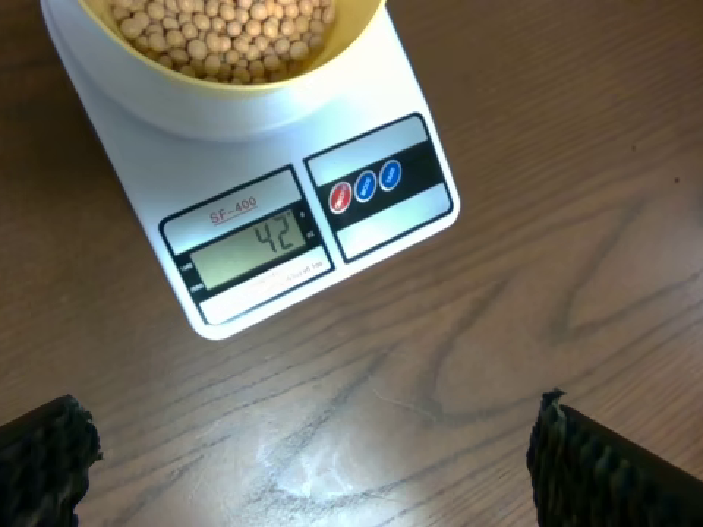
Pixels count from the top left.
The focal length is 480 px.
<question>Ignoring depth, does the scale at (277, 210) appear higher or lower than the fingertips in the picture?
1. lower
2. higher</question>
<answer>2</answer>
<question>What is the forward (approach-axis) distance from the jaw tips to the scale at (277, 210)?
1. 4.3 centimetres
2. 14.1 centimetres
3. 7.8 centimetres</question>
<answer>2</answer>
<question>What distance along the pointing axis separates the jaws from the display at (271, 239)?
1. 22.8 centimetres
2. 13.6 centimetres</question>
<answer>2</answer>
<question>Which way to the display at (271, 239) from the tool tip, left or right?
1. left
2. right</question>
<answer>1</answer>
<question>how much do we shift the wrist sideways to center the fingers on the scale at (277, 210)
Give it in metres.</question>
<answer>0.017 metres left</answer>
